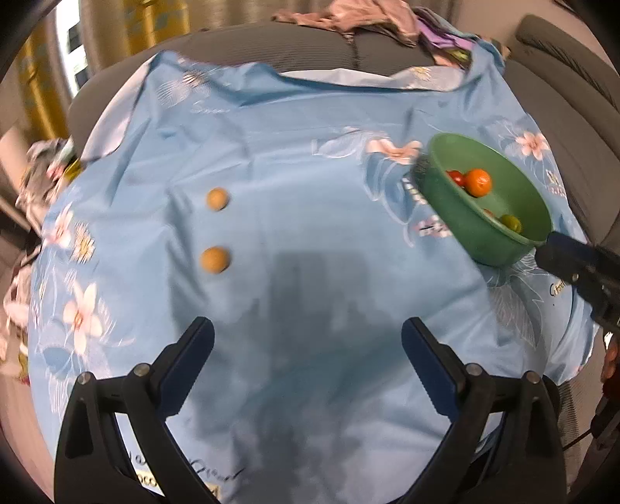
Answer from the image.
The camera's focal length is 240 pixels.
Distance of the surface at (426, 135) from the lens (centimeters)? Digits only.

38

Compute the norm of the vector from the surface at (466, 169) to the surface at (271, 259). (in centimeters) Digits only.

33

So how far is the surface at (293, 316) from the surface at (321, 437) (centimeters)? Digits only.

11

